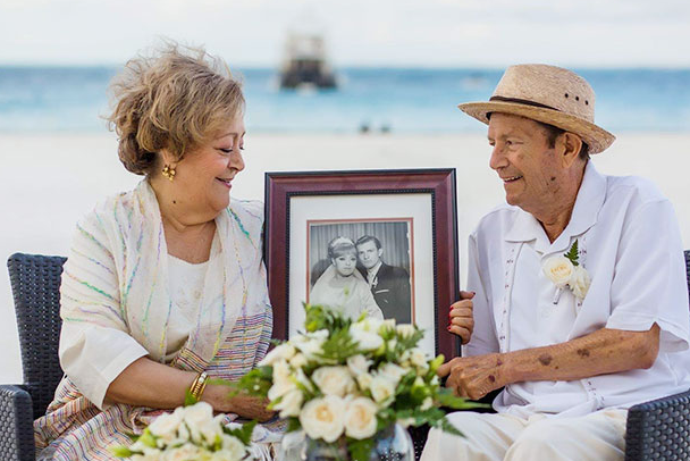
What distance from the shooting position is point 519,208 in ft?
12.2

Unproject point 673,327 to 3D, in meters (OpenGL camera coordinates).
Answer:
(0.97, -0.29, -3.26)

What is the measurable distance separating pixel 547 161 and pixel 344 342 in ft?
4.86

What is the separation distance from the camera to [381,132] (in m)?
26.6

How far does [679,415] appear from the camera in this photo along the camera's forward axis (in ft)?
10.1

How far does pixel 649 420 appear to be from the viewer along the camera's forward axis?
2981 millimetres

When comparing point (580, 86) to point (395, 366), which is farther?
point (580, 86)

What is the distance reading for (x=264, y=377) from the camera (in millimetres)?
2379

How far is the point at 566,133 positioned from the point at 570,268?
0.45 meters

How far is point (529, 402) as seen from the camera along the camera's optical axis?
3431 mm

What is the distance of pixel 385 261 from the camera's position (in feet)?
11.7

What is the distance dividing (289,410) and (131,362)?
1.18 m

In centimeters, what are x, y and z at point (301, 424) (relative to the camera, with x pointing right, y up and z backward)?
(-9, -40, -228)

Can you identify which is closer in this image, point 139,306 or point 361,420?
point 361,420

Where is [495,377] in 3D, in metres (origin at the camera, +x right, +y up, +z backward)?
(0.46, -0.45, -3.39)

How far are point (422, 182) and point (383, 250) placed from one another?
0.86 ft

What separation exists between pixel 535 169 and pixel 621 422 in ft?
2.72

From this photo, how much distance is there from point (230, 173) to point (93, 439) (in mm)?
930

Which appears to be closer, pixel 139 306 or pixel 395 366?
pixel 395 366

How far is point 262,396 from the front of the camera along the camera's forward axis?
7.99 feet

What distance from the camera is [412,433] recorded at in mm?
3447
